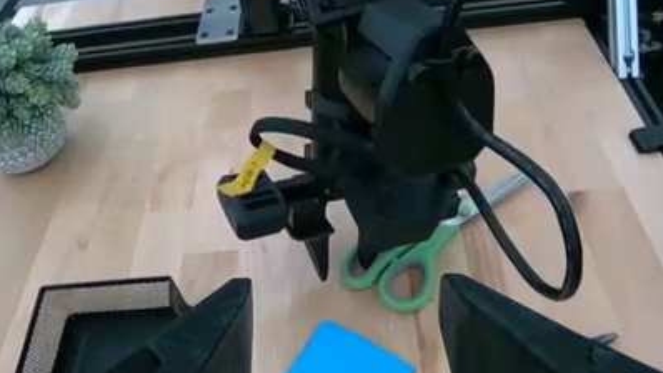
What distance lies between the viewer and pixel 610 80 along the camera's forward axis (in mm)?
561

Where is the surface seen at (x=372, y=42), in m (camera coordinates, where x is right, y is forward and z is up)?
(0.019, 0.265, 0.070)

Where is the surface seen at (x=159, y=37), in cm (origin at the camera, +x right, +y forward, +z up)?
(-21.8, 66.9, 18.7)

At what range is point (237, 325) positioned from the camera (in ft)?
0.271

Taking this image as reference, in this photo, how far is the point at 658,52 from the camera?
2.224ft

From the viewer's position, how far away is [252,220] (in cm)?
33.0

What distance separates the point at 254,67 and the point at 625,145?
390 millimetres

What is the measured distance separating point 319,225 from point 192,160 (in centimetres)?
22.1

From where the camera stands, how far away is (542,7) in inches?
24.83

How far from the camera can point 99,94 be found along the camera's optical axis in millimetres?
625

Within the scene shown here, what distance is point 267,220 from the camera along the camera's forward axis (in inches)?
13.22

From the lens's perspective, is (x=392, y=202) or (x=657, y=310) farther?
(x=657, y=310)

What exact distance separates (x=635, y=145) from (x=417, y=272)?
0.240 meters

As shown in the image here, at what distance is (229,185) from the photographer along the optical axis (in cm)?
34.3

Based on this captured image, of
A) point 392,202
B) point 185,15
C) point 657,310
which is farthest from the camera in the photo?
point 185,15

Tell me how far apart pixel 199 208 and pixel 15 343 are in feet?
0.614

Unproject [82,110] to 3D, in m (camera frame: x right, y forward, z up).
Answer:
(-0.288, 0.606, 0.087)

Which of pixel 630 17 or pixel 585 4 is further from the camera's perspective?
pixel 585 4

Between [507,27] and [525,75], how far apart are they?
8.9 centimetres

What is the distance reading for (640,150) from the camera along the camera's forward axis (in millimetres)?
494

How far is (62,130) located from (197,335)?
1.765ft

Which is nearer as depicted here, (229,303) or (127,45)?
(229,303)

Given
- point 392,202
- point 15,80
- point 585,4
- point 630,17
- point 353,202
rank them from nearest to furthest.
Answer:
point 392,202
point 353,202
point 15,80
point 630,17
point 585,4
